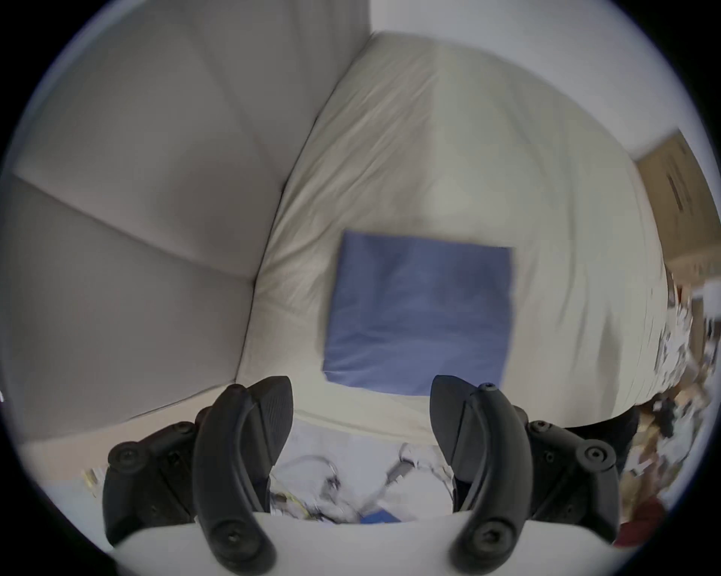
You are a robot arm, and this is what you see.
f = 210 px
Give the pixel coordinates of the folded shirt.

x=416, y=315

